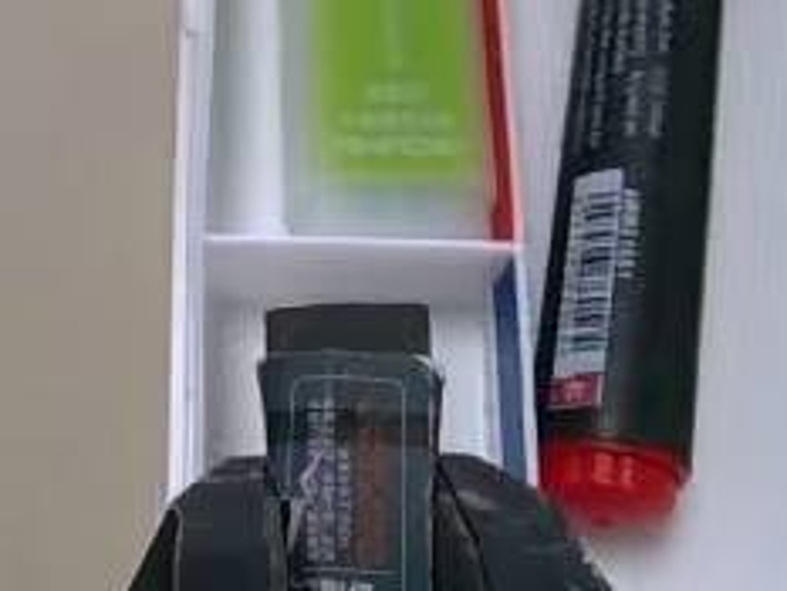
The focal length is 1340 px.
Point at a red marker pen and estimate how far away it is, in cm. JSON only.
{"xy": [629, 211], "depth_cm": 15.4}
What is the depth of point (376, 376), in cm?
11.6
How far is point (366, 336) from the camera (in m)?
0.122
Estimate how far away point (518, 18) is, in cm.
17.4
